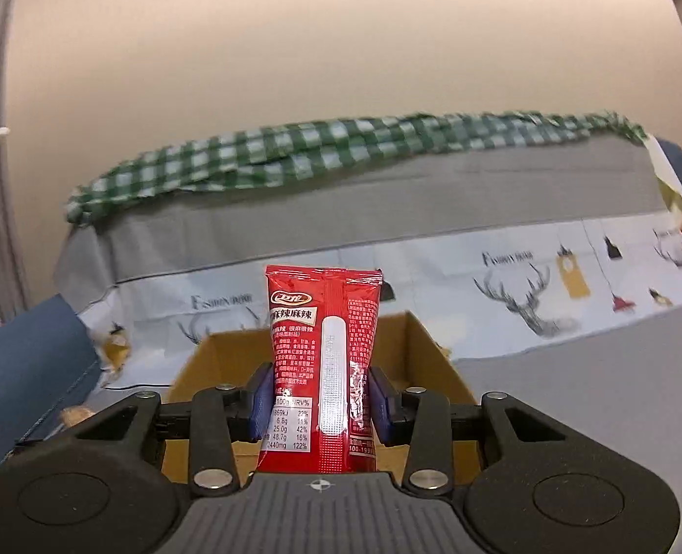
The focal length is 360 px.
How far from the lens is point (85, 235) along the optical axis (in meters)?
0.653

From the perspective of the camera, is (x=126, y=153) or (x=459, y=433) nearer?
(x=459, y=433)

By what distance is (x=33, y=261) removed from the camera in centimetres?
84.3

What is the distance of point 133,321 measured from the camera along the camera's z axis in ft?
2.230

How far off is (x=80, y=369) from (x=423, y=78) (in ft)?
3.399

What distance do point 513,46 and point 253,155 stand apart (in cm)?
84.0

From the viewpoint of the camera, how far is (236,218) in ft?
2.345

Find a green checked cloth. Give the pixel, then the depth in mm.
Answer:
[325, 149], 728 mm

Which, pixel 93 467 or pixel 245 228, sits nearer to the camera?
pixel 93 467

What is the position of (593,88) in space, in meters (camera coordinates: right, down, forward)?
(0.852, -0.632, 0.882)

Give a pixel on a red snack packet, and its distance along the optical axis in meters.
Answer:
[322, 359], 0.136 meters

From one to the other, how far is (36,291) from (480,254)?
126.4cm

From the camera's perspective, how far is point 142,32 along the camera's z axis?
2.445 feet

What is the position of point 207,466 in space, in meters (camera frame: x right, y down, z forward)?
(-0.024, 0.035, 0.058)

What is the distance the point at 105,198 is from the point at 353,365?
750mm

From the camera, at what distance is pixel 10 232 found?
0.778m

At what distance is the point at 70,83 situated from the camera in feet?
2.446

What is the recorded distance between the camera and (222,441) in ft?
0.222

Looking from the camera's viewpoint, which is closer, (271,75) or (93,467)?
(93,467)
